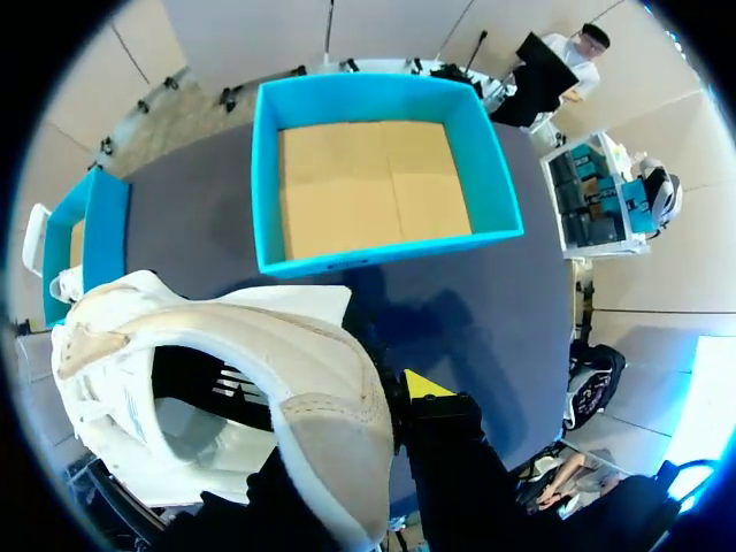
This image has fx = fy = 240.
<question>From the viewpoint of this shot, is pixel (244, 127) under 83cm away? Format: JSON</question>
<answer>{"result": true}</answer>
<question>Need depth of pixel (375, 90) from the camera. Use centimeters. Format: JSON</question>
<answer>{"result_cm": 32.1}</answer>
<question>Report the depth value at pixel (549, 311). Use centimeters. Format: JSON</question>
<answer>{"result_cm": 51.1}</answer>
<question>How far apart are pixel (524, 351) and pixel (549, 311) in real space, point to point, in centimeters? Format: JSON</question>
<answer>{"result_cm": 12.7}</answer>
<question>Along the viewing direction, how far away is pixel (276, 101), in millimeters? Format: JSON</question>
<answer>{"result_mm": 291}</answer>
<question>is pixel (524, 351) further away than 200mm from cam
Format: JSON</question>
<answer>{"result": true}</answer>
